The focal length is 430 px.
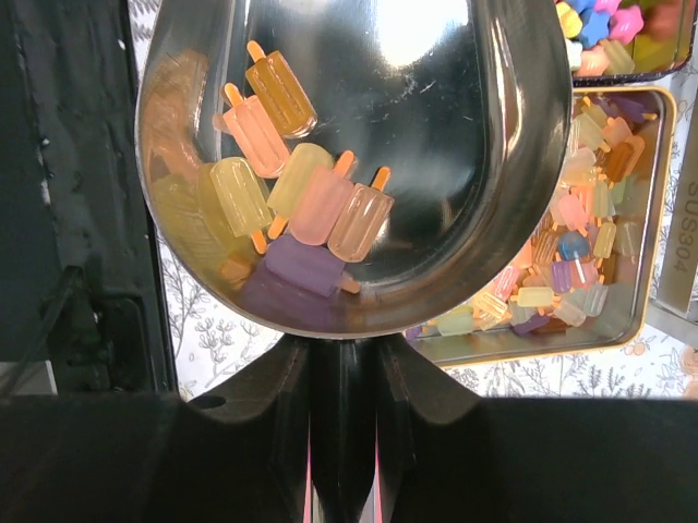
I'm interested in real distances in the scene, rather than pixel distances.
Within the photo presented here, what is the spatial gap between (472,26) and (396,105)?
0.098ft

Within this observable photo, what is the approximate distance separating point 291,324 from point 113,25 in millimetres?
266

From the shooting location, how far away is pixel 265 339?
13.34 inches

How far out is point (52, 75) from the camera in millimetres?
271

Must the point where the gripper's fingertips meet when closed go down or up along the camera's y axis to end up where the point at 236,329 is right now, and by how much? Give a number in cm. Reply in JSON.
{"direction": "down", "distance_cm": 3.0}

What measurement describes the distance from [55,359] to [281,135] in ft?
0.994

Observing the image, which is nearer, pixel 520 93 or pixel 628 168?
pixel 520 93

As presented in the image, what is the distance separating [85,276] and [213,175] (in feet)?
0.793

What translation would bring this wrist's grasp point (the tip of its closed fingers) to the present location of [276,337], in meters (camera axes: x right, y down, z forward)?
(-0.056, 0.037, 0.190)

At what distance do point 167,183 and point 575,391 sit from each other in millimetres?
401

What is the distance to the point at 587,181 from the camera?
31.1cm

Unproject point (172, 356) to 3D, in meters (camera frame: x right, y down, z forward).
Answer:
(-0.138, 0.071, 0.334)

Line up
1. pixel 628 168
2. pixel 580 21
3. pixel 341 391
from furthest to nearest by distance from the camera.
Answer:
pixel 628 168
pixel 580 21
pixel 341 391

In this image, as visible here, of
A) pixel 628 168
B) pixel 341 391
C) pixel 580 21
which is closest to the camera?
pixel 341 391

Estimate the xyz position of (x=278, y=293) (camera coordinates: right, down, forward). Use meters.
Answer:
(-0.019, 0.007, 0.116)

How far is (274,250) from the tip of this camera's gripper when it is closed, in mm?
42

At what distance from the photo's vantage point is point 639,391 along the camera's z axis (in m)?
0.400

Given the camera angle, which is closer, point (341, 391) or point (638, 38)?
point (341, 391)

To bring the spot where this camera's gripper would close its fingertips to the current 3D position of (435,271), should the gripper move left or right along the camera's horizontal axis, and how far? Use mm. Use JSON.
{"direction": "right", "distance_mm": 26}

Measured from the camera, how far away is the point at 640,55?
0.984 feet

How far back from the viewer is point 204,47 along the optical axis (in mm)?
121

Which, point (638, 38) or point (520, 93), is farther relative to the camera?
point (638, 38)

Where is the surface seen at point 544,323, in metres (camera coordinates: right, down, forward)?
(0.158, 0.046, 0.344)

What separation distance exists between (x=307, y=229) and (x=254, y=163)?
0.98 inches

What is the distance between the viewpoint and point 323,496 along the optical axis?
0.112m

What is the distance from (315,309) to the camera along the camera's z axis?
0.376 ft

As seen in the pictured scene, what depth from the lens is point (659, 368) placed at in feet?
1.296
